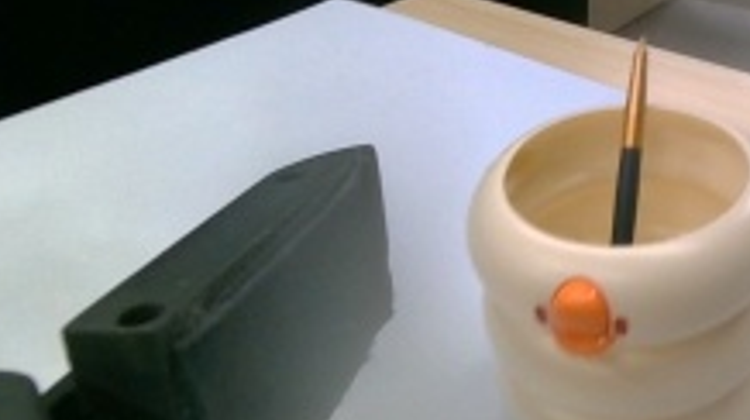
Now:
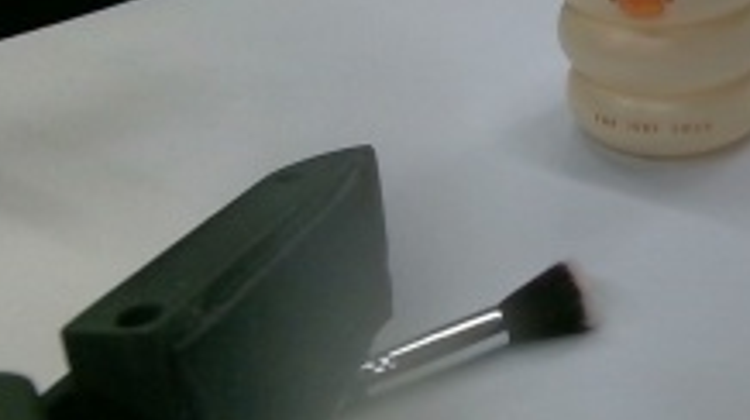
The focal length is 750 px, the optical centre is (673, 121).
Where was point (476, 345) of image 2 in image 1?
out of view
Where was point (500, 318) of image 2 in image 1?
out of view
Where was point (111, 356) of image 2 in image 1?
on the gripper
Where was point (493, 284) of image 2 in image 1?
out of view
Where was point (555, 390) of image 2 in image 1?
out of view
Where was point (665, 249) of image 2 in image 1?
out of view
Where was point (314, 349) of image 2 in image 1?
on the gripper
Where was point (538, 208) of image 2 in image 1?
out of view
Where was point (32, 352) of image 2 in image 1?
out of view
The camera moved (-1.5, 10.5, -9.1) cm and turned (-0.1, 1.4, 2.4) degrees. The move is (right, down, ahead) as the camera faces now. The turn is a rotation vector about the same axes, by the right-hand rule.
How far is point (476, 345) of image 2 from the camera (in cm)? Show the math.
Same point in image 1: out of view, so can't triangulate
Depth by eye ≈ 25.2 cm
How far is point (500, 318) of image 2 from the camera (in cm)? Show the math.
Same point in image 1: out of view, so can't triangulate
Depth by eye ≈ 24.8 cm
